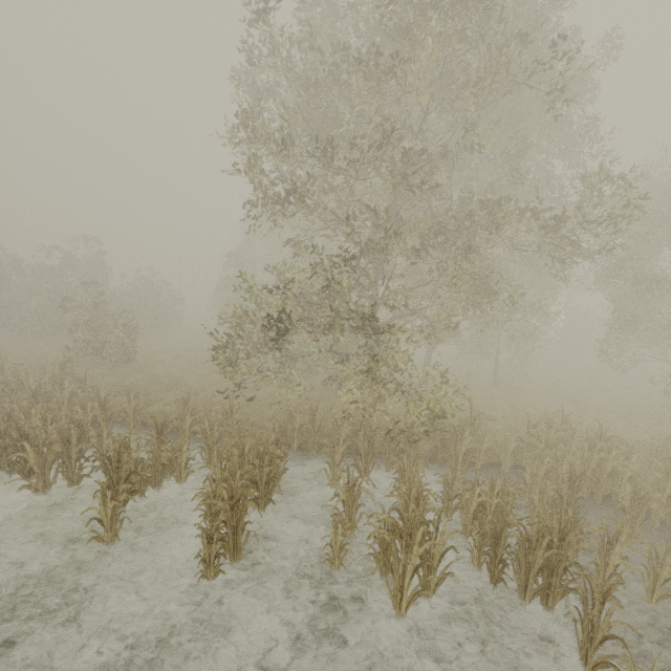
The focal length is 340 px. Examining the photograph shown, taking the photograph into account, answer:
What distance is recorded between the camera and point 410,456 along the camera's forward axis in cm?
816

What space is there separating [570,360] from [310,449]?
25.8m

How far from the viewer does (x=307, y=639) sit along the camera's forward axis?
17.0ft

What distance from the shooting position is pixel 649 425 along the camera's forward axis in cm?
1400

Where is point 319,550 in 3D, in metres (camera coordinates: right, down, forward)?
(-0.33, 4.43, 6.90)

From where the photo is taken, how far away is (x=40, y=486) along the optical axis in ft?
25.5

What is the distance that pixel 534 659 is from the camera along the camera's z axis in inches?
198

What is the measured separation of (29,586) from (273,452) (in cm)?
466

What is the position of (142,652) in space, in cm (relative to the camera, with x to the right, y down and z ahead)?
(-283, 463, 490)

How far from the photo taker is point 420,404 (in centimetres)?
798

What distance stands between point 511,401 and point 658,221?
9626mm

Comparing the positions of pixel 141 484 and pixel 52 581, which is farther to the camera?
pixel 141 484

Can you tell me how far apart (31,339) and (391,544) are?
1067 inches

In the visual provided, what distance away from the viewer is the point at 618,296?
42.9 feet

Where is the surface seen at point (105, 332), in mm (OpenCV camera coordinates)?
(-12015, -137, 17516)

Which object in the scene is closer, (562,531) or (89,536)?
(562,531)

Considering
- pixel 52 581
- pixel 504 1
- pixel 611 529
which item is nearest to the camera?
pixel 52 581

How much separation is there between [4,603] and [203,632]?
11.3 feet

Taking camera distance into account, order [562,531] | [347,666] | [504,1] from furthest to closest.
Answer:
[504,1]
[562,531]
[347,666]

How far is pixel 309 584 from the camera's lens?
241 inches

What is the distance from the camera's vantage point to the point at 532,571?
18.7 feet

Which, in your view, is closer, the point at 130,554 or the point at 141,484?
the point at 130,554

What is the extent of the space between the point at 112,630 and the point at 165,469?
3988 millimetres
